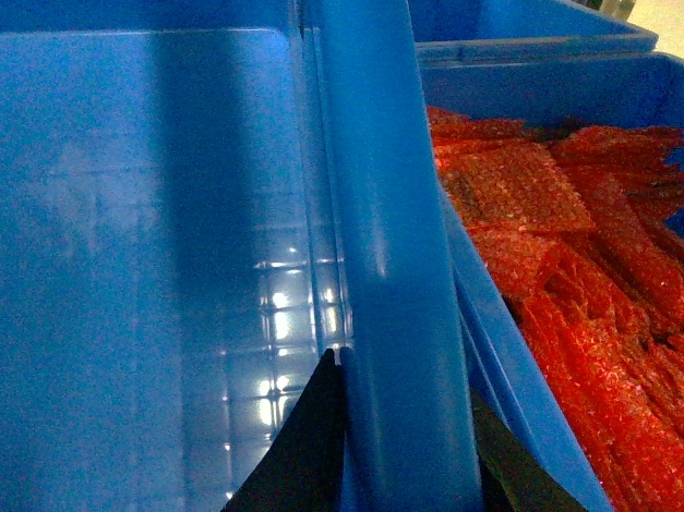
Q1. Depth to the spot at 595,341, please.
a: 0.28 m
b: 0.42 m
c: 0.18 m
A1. a

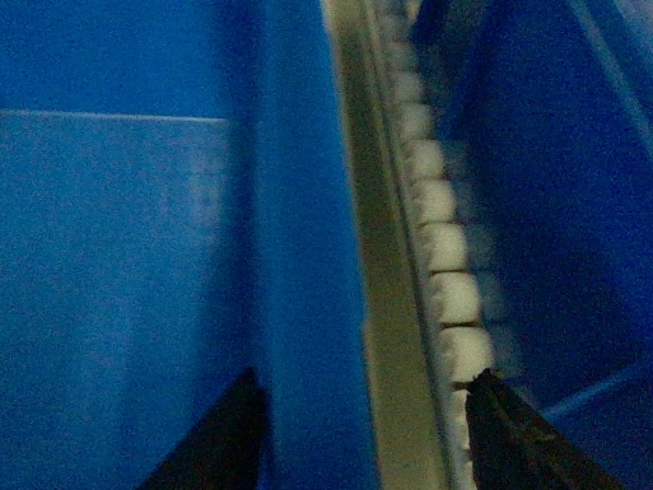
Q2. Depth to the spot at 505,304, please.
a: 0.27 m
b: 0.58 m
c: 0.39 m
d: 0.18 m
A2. a

